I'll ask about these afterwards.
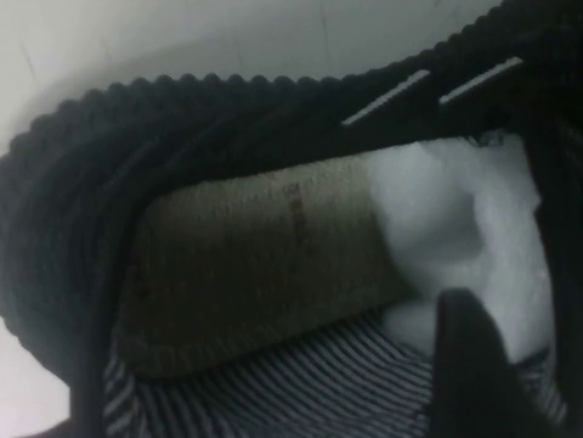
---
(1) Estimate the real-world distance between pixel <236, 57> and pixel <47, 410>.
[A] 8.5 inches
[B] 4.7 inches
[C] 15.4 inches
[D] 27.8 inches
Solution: B
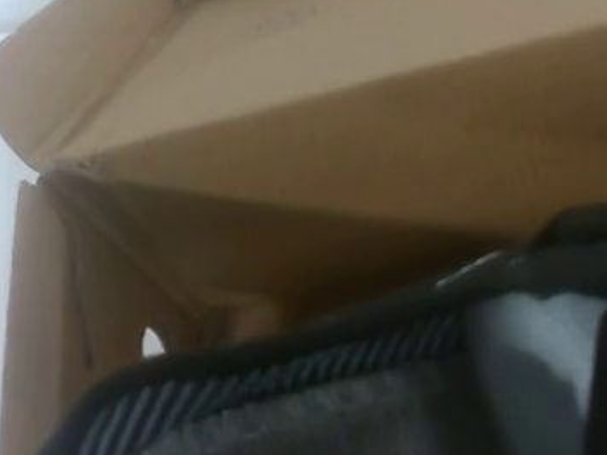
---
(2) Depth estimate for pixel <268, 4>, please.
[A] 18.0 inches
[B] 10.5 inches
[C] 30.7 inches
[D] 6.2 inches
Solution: A
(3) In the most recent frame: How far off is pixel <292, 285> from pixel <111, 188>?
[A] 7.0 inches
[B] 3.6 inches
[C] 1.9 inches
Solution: B
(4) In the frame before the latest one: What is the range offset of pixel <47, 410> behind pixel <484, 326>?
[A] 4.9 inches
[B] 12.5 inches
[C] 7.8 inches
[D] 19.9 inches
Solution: A
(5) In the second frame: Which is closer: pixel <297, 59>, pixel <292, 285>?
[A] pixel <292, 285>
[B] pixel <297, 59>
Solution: B
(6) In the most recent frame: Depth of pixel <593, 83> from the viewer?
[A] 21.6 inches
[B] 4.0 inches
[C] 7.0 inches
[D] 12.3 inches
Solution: D
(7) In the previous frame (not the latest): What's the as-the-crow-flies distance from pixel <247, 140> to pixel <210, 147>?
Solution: 0.3 inches.
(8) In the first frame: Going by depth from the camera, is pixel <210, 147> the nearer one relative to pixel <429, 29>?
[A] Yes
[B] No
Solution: A
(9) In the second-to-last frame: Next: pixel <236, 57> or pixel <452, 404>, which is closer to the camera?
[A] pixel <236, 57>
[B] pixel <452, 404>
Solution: B
